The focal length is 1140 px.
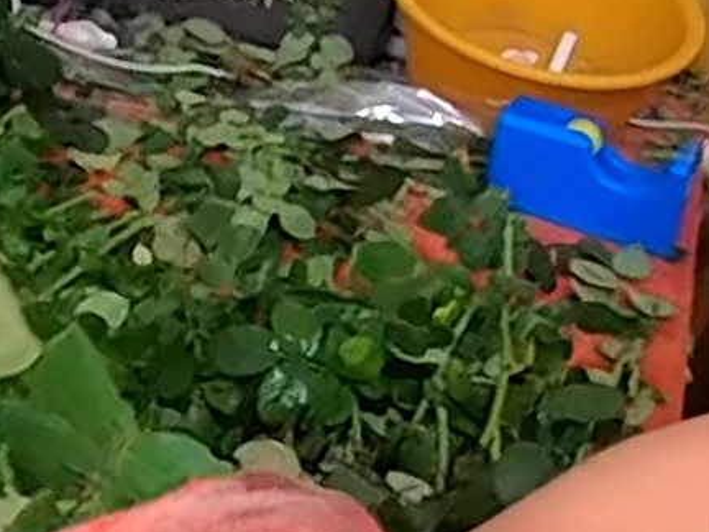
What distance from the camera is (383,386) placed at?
2.650 ft

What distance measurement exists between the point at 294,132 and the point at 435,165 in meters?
0.16

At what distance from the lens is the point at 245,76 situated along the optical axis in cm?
137.6

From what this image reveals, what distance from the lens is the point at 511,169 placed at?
120.5 cm

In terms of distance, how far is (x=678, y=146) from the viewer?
1.43m

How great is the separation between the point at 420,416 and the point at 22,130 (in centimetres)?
50.6

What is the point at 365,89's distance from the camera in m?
1.32

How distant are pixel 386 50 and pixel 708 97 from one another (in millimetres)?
447

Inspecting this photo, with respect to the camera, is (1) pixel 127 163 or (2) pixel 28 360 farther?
(1) pixel 127 163

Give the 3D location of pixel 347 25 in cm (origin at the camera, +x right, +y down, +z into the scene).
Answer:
(-0.9, -30.1, 145.6)

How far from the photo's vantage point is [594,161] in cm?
117.6

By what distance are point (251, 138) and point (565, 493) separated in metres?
0.91

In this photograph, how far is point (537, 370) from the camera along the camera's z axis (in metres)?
0.86

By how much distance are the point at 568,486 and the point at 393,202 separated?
32.44 inches

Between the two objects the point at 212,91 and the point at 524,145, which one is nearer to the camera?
the point at 524,145

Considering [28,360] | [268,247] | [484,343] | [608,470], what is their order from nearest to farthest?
[608,470]
[28,360]
[484,343]
[268,247]

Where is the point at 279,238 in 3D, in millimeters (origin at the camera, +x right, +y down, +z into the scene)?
(-72, -26, 1119)

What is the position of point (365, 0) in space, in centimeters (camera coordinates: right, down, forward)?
(1.4, -33.2, 145.8)

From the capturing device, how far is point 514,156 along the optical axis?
1.20 m

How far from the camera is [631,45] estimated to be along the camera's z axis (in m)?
1.49

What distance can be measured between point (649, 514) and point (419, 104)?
942 millimetres

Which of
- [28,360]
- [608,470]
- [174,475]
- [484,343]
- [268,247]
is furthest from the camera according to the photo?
[268,247]
